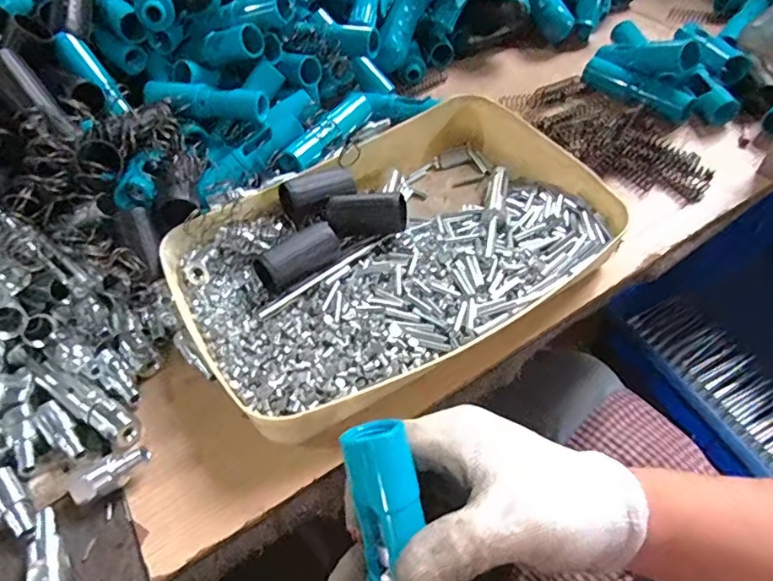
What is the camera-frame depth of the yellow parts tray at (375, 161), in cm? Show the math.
Opposite edges: (205, 363), (580, 160)
Actual size across the view ≈ 35.3 cm
Apparent size = √((580 − 205)² + (363 − 160)²) = 426 px
Focal length ≈ 520 px
Distance from the camera = focal length × actual size / apparent size = 520 × 35.3 / 426 = 43.1 cm
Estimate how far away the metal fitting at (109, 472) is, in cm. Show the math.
Opposite edges: (69, 493), (151, 452)
Actual size across the view ≈ 6.1 cm
Apparent size = √((151 − 69)² + (493 − 452)²) = 92 px
Distance from the camera = focal length × actual size / apparent size = 520 × 6.1 / 92 = 34.5 cm
